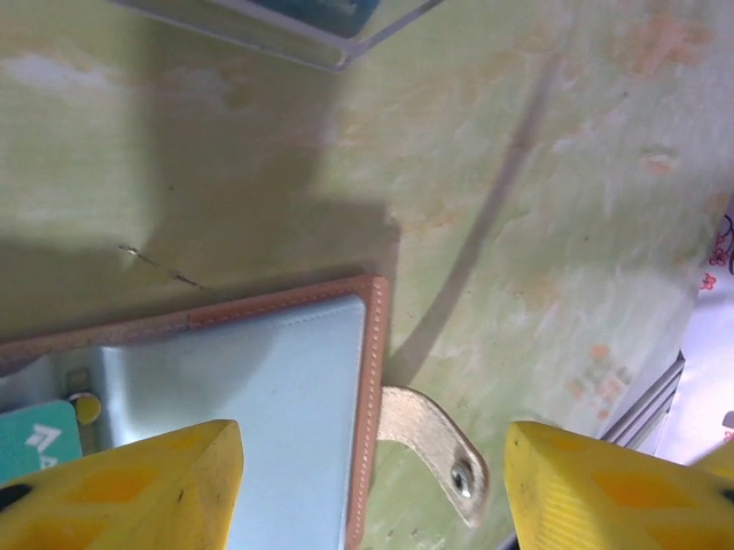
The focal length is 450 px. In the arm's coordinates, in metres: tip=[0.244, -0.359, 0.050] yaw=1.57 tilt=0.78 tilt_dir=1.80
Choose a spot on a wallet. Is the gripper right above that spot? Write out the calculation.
Wallet: at (283, 363)
Going straight down, the gripper lands at: (305, 370)
Gap right in the picture ≈ -0.006 m
Gap up in the picture ≈ 0.004 m
Picture right, in the arm's axes = (cos(yaw), sin(yaw)) = (cos(1.57), sin(1.57)) = (0.001, 1.000)
Picture up, in the arm's axes = (-sin(yaw), cos(yaw)) = (-1.000, 0.001)
Move = gap right × picture right + gap up × picture up = -0.006 × (0.001, 1.000) + 0.004 × (-1.000, 0.001) = (-0.004, -0.006) m
New position = tip + move = (0.244, -0.359) + (-0.004, -0.006) = (0.240, -0.365) m
Distance to move = √((-0.004)² + (-0.006)²) = 0.007 m
Lined up (within 0.02 m)? 0.007 < 0.02, so yes
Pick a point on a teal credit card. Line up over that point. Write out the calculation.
Teal credit card: at (39, 435)
Going straight down, the gripper lands at: (305, 370)
Gap right in the picture ≈ -0.053 m
Gap up in the picture ≈ 0.008 m, ignoring height (the point only appears below the landing spot because of the viewpoint)
Picture right, in the arm's axes = (cos(yaw), sin(yaw)) = (cos(1.57), sin(1.57)) = (0.001, 1.000)
Picture up, in the arm's axes = (-sin(yaw), cos(yaw)) = (-1.000, 0.001)
Move = gap right × picture right + gap up × picture up = -0.053 × (0.001, 1.000) + 0.008 × (-1.000, 0.001) = (-0.008, -0.053) m
New position = tip + move = (0.244, -0.359) + (-0.008, -0.053) = (0.236, -0.412) m
Distance to move = √((-0.008)² + (-0.053)²) = 0.054 m
Lined up before the move (within 0.02 m)? 0.054 ≥ 0.02, so no
